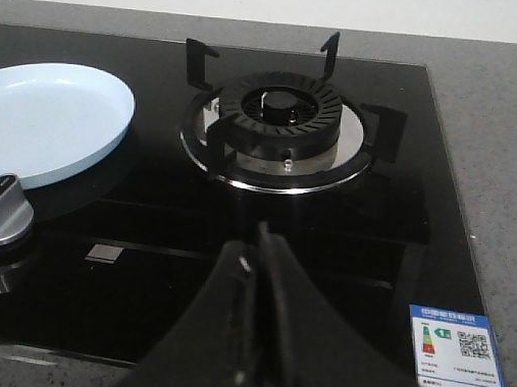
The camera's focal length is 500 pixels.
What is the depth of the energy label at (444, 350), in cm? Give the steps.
Physical span ≈ 4.7 cm
Edge pixels: (413, 350), (496, 350)
Span in pixels = 496 - 413 = 83 px
Depth = focal length * physical span / span in pixels = 500 * 4.7 / 83 = 28.3 cm
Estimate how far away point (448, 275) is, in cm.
33.2
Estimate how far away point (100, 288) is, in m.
0.317
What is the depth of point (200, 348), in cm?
6.7
